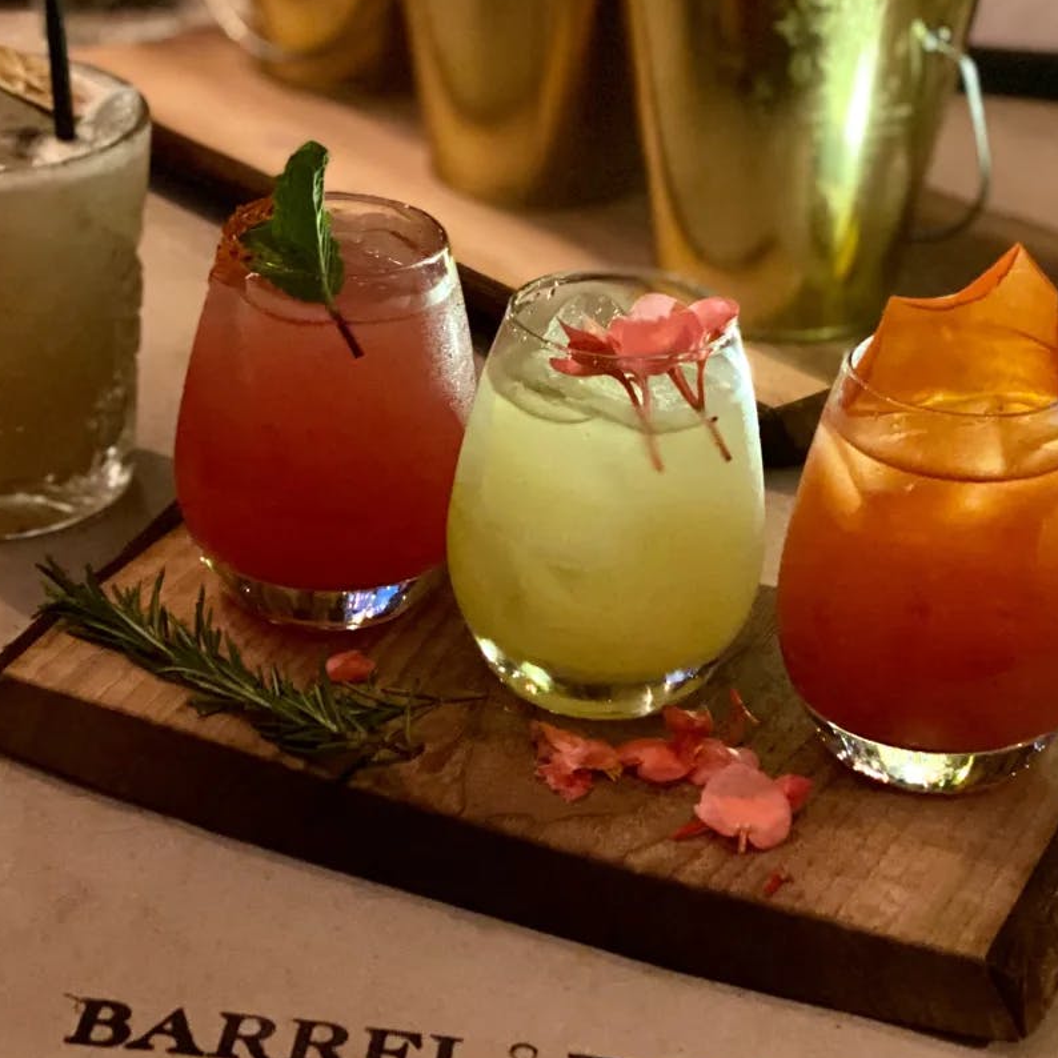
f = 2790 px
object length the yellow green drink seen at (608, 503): 96 millimeters
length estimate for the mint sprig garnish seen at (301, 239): 46 millimeters
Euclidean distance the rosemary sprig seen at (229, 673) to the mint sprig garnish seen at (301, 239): 97 millimeters
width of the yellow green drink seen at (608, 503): 66 millimeters
